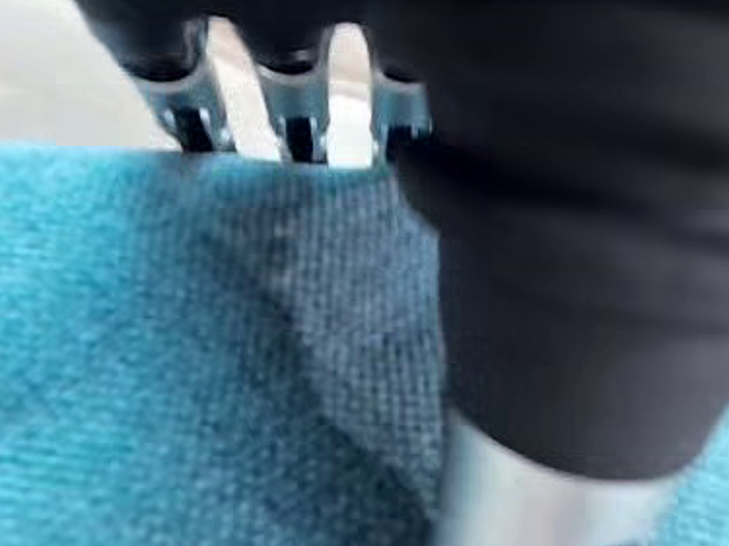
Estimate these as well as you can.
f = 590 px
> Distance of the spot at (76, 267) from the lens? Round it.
11 cm.
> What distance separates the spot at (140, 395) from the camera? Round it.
10 cm.
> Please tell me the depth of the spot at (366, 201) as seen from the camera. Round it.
13 cm.
